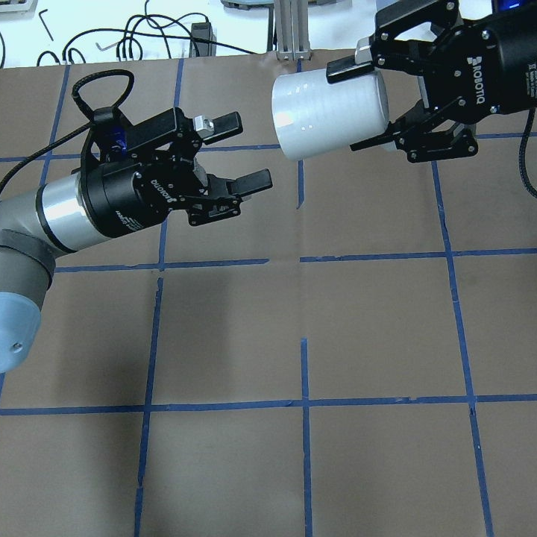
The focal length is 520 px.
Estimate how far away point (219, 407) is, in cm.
79.0
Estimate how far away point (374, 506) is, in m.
0.72
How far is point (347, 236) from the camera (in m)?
0.90
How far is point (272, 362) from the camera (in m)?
0.81
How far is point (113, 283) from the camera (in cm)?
88.7
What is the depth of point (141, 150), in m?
0.46
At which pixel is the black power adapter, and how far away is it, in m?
(203, 30), 1.212 m
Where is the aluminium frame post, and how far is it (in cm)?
(291, 16), 97.4 cm
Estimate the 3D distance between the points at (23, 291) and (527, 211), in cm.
78.8
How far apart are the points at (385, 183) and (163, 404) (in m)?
0.53
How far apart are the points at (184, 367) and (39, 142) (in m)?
0.55
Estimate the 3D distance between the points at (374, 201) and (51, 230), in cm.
57.0
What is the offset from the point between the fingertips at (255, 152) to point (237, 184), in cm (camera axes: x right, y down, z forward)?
-2.2, 2.4, 4.7
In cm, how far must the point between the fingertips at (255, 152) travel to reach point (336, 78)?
13.2
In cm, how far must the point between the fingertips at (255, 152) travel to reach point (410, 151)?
15.3
